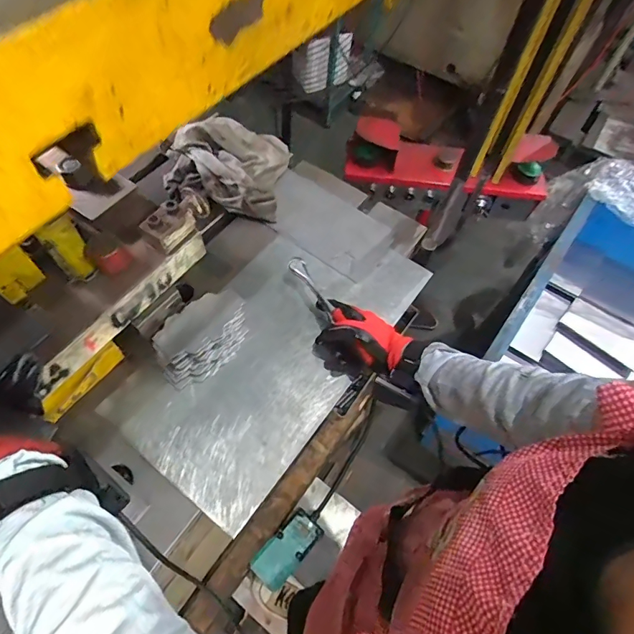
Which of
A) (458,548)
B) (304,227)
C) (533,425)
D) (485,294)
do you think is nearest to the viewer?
(458,548)

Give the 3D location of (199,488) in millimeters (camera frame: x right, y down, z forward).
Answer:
(-150, 219, 548)

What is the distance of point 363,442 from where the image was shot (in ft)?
5.08

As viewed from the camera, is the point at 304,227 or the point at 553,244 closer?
the point at 304,227

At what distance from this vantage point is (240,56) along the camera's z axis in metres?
0.31

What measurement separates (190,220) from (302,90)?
200.2cm

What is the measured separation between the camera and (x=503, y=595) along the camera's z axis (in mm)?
216

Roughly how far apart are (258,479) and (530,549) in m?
0.39

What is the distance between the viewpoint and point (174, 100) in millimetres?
279

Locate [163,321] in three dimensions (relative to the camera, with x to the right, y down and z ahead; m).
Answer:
(-0.215, 0.007, 0.601)

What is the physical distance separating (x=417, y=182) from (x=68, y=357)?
1.05 meters

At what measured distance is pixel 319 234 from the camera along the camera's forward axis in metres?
0.74

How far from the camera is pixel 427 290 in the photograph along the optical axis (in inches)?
74.65

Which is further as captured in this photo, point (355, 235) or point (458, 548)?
point (355, 235)

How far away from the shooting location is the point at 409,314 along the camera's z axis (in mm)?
957

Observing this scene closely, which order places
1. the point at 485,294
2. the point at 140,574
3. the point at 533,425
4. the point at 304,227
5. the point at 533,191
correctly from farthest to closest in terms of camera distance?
1. the point at 485,294
2. the point at 533,191
3. the point at 304,227
4. the point at 533,425
5. the point at 140,574

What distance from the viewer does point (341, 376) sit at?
2.072ft

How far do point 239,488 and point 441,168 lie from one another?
1.06 m

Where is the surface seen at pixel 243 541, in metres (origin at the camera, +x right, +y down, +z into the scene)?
(-0.199, 0.610, 1.163)

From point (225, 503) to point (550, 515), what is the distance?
0.41 meters

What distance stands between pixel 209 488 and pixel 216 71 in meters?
0.47

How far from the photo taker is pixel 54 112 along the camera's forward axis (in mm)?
220

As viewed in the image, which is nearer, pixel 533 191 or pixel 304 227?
pixel 304 227
